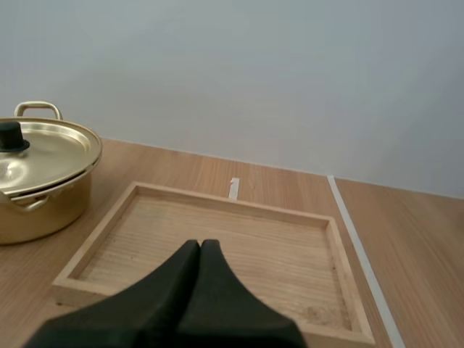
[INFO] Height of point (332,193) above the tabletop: 0 cm
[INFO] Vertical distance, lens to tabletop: 23 cm
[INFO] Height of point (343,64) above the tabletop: 18 cm
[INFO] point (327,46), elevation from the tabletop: 20 cm
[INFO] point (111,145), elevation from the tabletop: 0 cm
